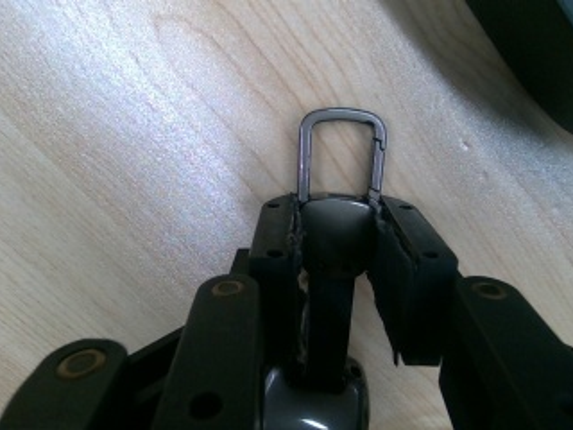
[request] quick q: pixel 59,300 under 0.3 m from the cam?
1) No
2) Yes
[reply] 2
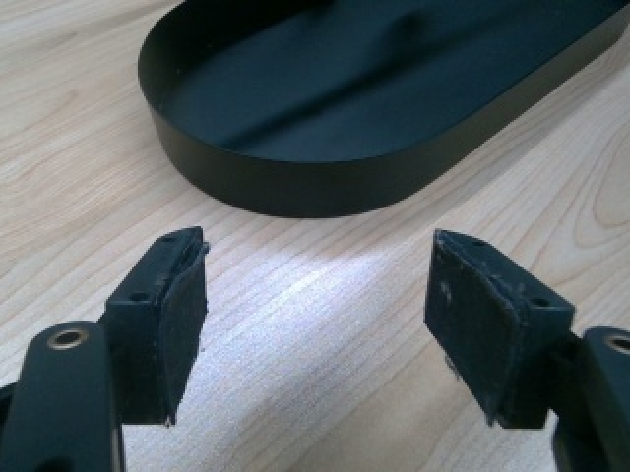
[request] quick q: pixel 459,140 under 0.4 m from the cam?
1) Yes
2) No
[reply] 1
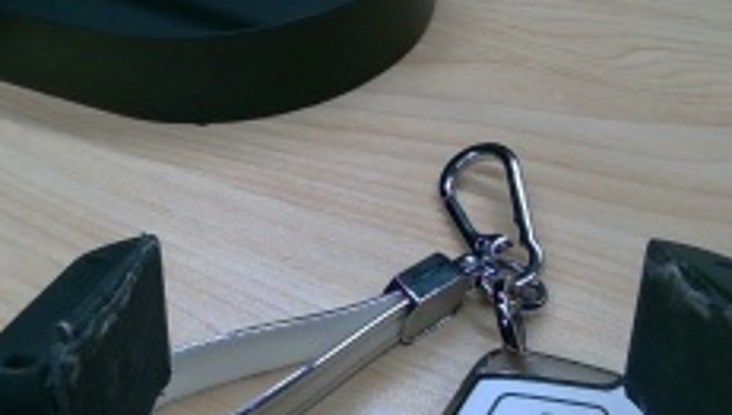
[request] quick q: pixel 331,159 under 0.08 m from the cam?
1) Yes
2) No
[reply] 2
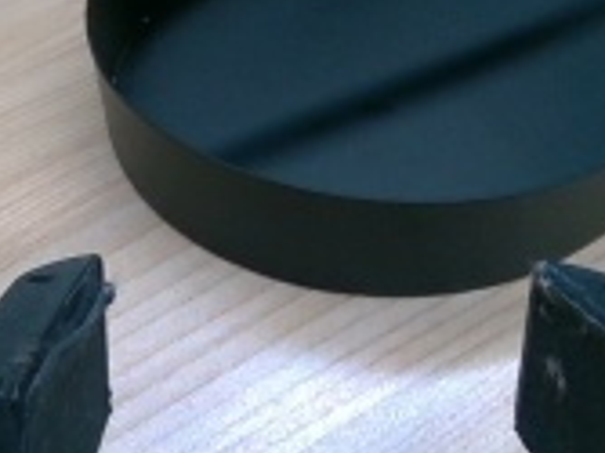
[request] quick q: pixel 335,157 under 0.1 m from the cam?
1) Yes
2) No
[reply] 2
